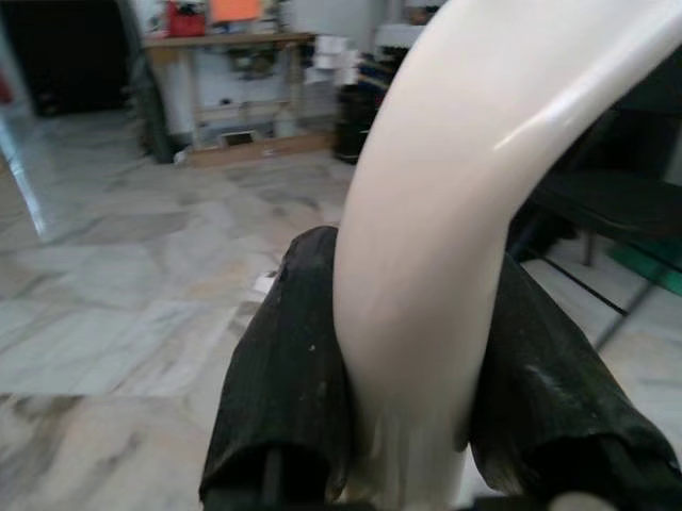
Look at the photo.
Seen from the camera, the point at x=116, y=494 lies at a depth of 85.3 cm.
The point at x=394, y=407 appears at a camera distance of 6.0 cm.
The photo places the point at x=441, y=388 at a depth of 6.0 cm.
